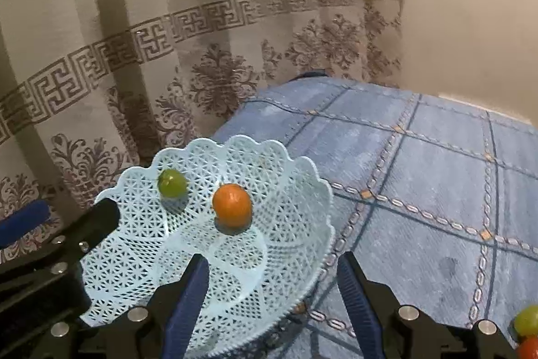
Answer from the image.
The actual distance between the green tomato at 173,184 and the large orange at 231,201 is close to 66 mm.
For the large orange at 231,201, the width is 32 mm.
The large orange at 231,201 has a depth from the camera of 232 mm.
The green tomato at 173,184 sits 256 mm from the camera.
